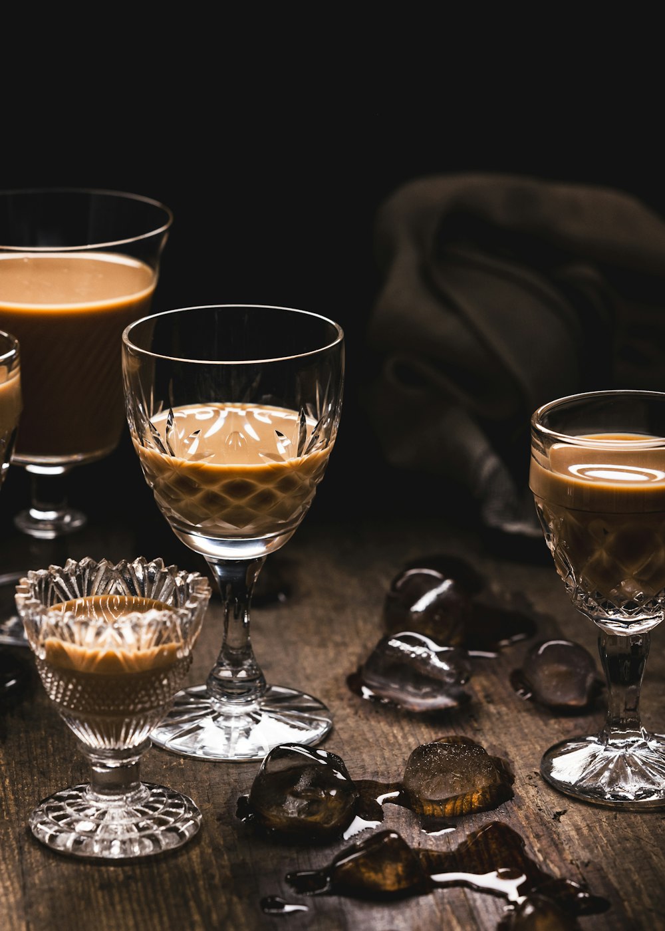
Input: The stemmed crystal glass located at (235, 487) vs the glass rim located at (230, 361): which is larger in real life?
Output: the stemmed crystal glass
Input: Depth to the glass rim located at (230, 361), please. In centimeters, please. Round it.
Output: 63 centimeters
Input: Sanity check: how long is the wet ice cube located at (368, 872) really? In centimeters, please. Round it.
Output: 4 centimeters
